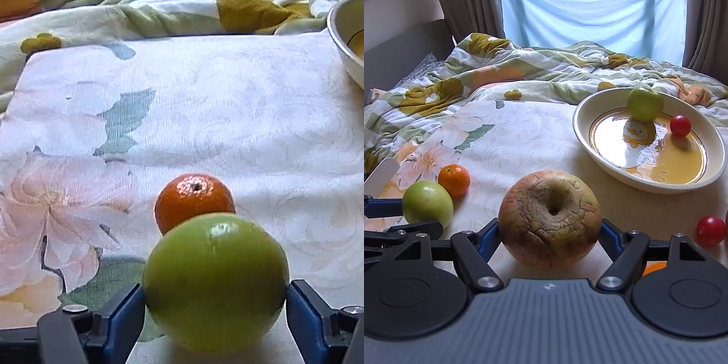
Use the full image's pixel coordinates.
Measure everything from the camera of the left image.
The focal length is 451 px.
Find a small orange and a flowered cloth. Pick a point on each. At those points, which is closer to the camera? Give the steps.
Small orange: at (193, 202), depth ≈ 19.1 cm
Flowered cloth: at (216, 105), depth ≈ 28.6 cm
Comparison: 19.1 < 28.6
Answer: small orange
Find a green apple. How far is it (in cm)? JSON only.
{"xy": [214, 283], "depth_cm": 13.1}
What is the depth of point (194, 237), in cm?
13.7
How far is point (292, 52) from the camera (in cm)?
33.5
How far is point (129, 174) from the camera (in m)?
0.243
